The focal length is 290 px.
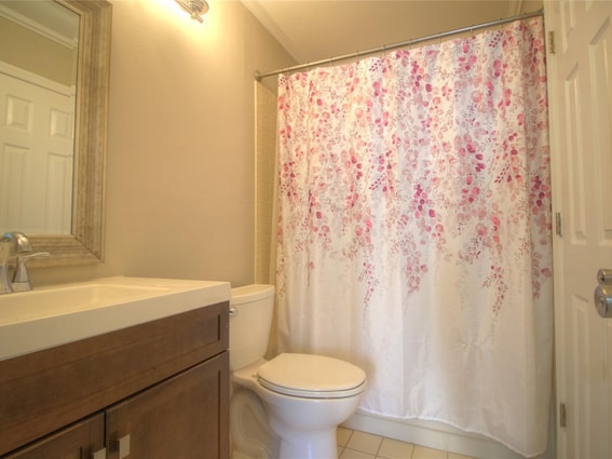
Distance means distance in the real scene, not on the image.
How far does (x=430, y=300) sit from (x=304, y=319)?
67 centimetres

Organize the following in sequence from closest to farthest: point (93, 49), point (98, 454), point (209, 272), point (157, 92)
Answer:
point (98, 454), point (93, 49), point (157, 92), point (209, 272)

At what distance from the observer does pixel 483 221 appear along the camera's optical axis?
4.21 ft

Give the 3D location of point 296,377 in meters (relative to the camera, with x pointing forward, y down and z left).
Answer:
(1.19, 0.60, 0.04)

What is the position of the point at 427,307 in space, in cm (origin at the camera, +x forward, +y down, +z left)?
(138, 37, -59)

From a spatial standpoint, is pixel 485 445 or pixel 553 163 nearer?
pixel 553 163

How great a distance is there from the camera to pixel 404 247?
4.64 ft

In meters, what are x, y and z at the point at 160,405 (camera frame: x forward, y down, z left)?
(0.69, 0.40, 0.33)

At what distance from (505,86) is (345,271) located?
1.12m

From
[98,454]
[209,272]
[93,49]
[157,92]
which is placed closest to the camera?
[98,454]

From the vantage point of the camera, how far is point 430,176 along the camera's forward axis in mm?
1383

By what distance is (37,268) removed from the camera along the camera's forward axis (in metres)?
0.85

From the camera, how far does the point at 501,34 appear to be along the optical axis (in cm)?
127

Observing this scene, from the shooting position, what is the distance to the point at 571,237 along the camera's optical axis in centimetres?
95

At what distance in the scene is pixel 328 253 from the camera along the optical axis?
1576mm

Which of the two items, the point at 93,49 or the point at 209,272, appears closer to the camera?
the point at 93,49

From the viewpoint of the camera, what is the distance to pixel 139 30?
3.74ft

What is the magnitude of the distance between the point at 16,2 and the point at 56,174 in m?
0.47

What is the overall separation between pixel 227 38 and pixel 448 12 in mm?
1291

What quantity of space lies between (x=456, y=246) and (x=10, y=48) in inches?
65.9

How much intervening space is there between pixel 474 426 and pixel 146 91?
1.98 m

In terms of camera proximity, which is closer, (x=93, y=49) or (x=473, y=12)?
(x=93, y=49)

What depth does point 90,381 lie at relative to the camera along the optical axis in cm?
56
